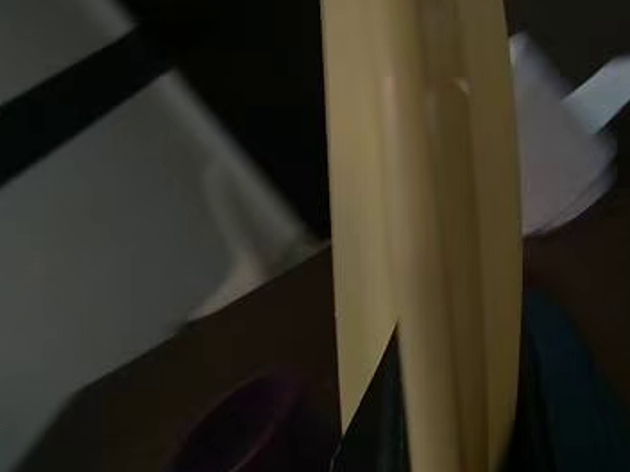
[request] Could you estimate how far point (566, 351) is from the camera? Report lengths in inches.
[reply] Its depth is about 3.1 inches.
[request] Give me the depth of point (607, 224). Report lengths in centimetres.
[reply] It's 40.9 centimetres away.
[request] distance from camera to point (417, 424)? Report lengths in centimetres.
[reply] About 6.6 centimetres.
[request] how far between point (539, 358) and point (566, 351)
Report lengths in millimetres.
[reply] Looks like 3 millimetres.
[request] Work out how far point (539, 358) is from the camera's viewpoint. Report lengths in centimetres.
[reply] Roughly 7.8 centimetres.
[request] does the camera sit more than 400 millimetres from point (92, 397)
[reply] Yes
